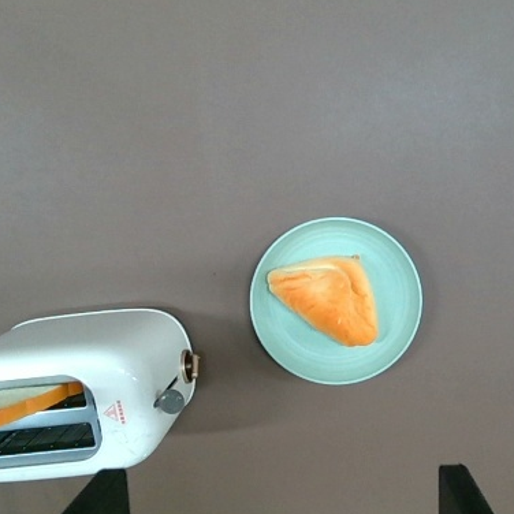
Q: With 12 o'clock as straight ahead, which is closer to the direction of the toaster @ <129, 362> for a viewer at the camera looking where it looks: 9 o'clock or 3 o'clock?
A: 9 o'clock
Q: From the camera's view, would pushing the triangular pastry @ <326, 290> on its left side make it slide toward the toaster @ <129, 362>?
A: No
